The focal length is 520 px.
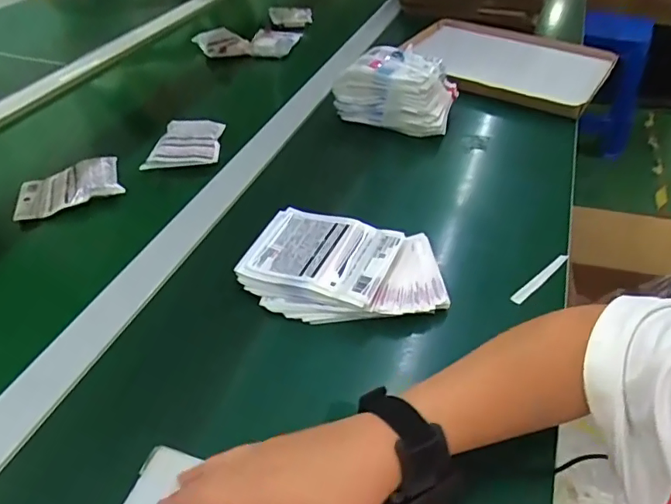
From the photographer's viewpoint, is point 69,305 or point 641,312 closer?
point 641,312

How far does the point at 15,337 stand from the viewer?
0.844 meters

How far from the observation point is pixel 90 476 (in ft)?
1.952

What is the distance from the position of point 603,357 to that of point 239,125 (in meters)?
1.388

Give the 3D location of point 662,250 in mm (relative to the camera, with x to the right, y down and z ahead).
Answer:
(838, -5, 1324)

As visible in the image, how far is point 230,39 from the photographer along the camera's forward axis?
3.386 ft

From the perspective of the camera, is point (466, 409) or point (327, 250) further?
point (327, 250)

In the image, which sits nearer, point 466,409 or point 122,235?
point 466,409

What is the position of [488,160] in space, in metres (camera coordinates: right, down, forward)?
(0.242, -0.144, 0.816)

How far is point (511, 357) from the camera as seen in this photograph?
1.236 feet

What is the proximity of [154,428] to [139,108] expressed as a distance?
4.047 ft

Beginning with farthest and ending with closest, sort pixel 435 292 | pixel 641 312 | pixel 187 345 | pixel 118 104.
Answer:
pixel 118 104 → pixel 187 345 → pixel 435 292 → pixel 641 312

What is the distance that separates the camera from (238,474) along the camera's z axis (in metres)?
0.328

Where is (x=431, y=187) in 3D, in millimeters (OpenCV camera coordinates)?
(168, -112, 897)

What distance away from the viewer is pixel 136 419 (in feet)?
1.993

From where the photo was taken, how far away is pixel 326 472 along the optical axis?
0.313 meters

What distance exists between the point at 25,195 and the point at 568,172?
0.810 m

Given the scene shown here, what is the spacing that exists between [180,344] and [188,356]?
0.017m

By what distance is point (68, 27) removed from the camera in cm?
162.9

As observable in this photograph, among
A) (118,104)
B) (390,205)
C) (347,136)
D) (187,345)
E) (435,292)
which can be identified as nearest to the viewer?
(435,292)

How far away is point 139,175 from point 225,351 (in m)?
0.269

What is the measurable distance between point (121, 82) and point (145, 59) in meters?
0.143

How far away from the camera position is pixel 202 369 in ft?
1.986
